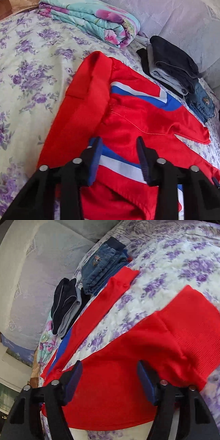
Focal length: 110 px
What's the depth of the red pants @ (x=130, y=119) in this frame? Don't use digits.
sixteen centimetres
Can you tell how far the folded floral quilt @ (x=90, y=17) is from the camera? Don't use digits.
thirty centimetres
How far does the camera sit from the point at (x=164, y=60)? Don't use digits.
thirty-five centimetres
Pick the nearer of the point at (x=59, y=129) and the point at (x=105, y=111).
the point at (x=59, y=129)
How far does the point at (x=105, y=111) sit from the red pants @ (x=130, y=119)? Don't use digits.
four centimetres
